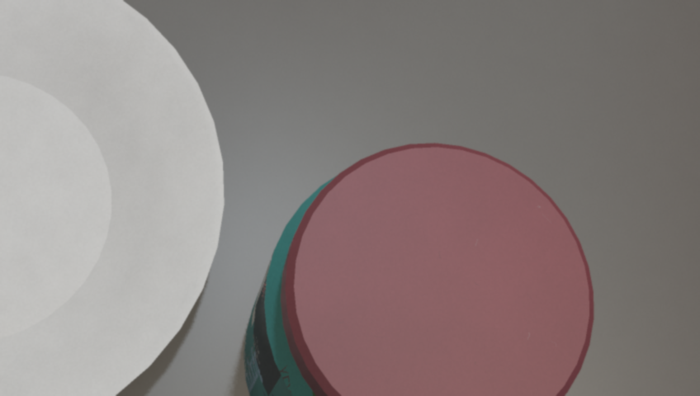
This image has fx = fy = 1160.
what depth is the spot at (674,220) at
In cm, please. Round it.
43 centimeters
Say the depth of the spot at (409,248). In cm, please. Round it.
30 centimeters
Would you say the spot at (348,194) or the spot at (696,318) is farther from the camera?
The spot at (696,318)
Now find how far the spot at (7,162) is from the spot at (674,220). In cm, please. Round it.
24 centimeters
How far apart, point to point, are the spot at (348,194) and the spot at (409,248)? In cm, please. Round it.
2 centimeters
